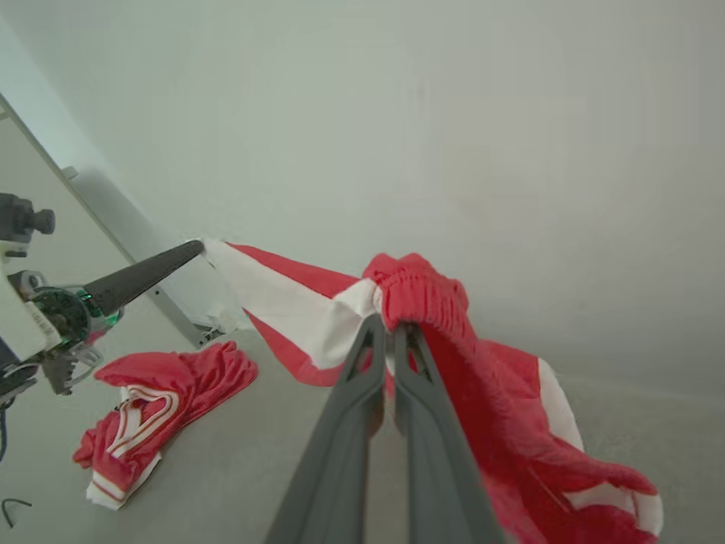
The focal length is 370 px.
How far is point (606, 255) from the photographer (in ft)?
1.421

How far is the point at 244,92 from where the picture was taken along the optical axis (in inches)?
25.66

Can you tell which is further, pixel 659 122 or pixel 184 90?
pixel 184 90

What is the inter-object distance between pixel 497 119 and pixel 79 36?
865 mm

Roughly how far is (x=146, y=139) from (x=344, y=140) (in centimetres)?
56.8

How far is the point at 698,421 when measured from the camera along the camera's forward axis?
22.6 centimetres

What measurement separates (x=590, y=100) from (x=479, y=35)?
0.132 meters

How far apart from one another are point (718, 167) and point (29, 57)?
1309 mm

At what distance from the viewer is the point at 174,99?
768 mm

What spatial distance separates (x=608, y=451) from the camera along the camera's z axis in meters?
0.234

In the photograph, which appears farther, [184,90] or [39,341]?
[184,90]

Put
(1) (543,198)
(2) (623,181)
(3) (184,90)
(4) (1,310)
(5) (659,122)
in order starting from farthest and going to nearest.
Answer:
1. (3) (184,90)
2. (1) (543,198)
3. (2) (623,181)
4. (5) (659,122)
5. (4) (1,310)

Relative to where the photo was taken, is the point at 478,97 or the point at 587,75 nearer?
the point at 587,75

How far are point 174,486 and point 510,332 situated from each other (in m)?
0.524

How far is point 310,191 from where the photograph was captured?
2.302 ft

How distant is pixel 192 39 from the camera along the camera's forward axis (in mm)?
648

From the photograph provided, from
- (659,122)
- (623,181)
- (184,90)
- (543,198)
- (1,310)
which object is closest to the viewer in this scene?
(1,310)

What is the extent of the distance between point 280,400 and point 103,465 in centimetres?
19.7

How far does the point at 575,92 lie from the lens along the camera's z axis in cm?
36.1

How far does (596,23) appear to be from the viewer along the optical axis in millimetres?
323

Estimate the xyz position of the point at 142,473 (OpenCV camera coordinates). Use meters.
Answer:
(-0.244, 0.223, 0.408)

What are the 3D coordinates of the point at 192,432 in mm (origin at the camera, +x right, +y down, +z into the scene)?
(-213, 202, 466)

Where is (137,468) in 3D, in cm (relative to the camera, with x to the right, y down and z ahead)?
(-24.9, 21.7, 40.8)
